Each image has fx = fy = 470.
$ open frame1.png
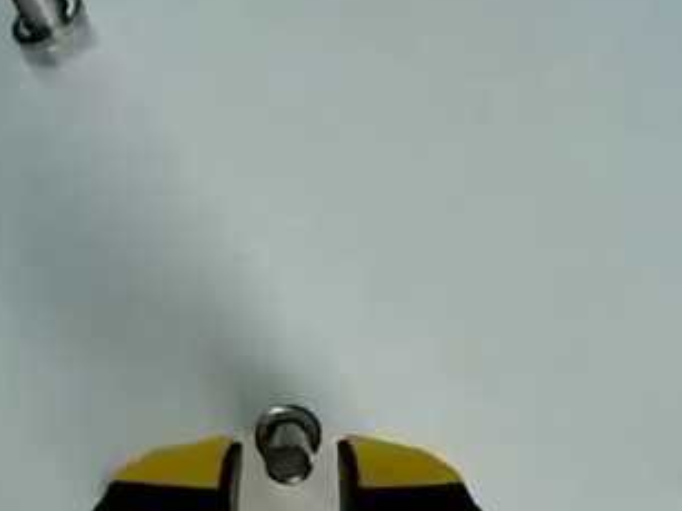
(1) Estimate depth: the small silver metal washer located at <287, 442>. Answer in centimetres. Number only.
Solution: 11.7
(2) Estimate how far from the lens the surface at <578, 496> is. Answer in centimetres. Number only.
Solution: 13.9
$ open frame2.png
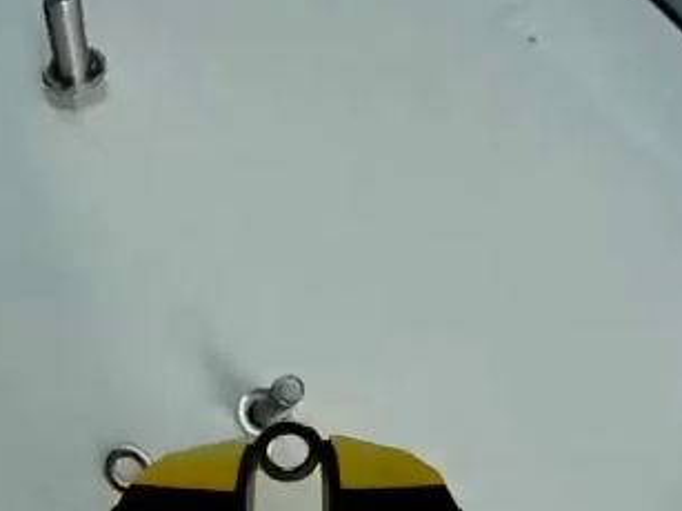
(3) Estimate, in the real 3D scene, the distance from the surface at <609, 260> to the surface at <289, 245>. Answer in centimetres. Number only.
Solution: 21.0
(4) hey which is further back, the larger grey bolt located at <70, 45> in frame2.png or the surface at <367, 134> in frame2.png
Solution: surface at <367, 134> in frame2.png
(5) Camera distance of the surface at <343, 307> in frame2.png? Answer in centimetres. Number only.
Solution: 20.5
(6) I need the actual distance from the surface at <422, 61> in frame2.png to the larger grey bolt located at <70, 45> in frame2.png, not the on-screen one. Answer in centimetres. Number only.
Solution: 22.9
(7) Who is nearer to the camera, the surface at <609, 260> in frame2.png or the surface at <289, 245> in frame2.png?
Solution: surface at <289, 245> in frame2.png
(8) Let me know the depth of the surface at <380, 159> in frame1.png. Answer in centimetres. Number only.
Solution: 16.7
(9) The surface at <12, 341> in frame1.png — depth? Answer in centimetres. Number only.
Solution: 13.2
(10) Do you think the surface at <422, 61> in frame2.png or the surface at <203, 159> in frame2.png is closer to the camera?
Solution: surface at <203, 159> in frame2.png
